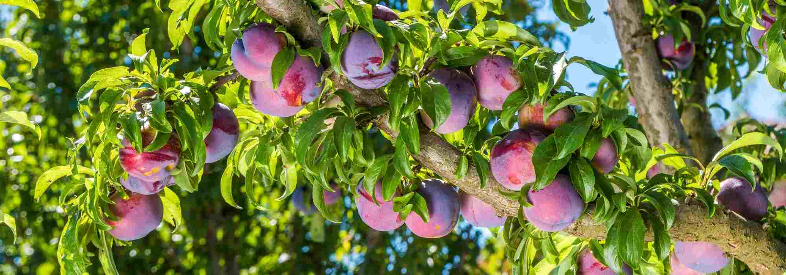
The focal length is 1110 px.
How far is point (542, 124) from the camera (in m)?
1.024
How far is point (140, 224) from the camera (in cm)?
109.7
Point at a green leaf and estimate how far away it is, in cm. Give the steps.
Position in the image: (55, 176)
Endpoints: (35, 186), (91, 169)
Span in the image = sqrt((91 - 35)^2 + (186 - 169)^2) = 59 px
Real span ≈ 5.8 cm
Distance from the camera = focal length * real span / span in the image = 1110 * 5.8 / 59 = 109.1 cm
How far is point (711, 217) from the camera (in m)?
1.062
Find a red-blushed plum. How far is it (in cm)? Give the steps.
Position in the image: (457, 99)
Endpoints: (451, 132), (457, 70)
Span in the image = sqrt((457 - 451)^2 + (132 - 70)^2) = 62 px
Real span ≈ 5.6 cm
Distance from the camera = focal length * real span / span in the image = 1110 * 5.6 / 62 = 100.3 cm
